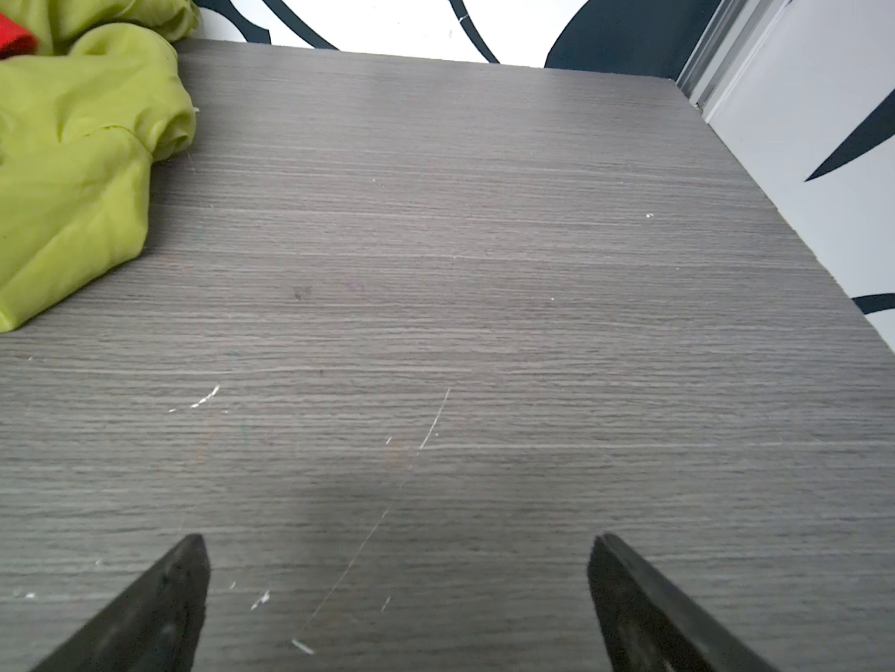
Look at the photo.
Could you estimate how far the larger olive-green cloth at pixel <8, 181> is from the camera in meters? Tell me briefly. Somewhere near 0.153m.
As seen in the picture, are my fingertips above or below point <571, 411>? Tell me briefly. In the picture, the fingertips are below point <571, 411>.
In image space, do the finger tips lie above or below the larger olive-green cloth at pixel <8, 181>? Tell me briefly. In the image, the finger tips are below the larger olive-green cloth at pixel <8, 181>.
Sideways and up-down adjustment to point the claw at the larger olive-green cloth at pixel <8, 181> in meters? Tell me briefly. Approximately 0.152m left and 0.066m up.
